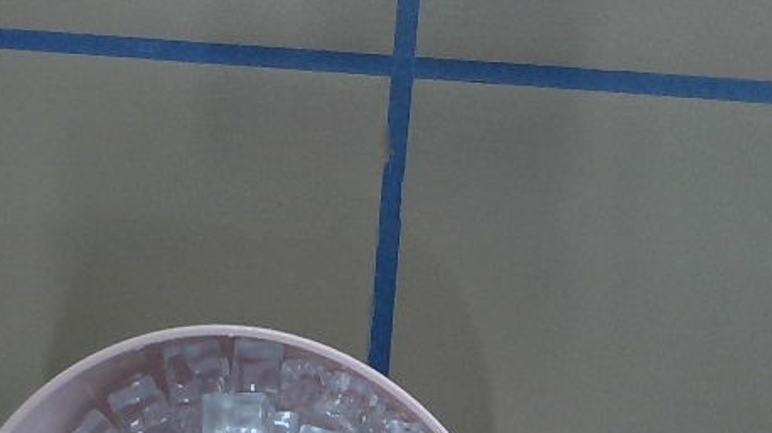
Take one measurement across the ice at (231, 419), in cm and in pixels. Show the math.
Real span ≈ 2.5 cm
Opposite edges: (203, 419), (268, 419)
Apparent span = 268 − 203 = 65 px
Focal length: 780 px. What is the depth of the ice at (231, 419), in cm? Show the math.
Depth = focal length × real span / apparent span = 780 × 2.5 / 65 = 30.0 cm
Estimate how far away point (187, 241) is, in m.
0.37
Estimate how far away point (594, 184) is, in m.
0.35
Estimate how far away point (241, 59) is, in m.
0.37
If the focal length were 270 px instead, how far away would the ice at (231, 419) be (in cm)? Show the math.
Depth = focal length × real span / apparent span = 270 × 2.5 / 65 = 10.4 cm
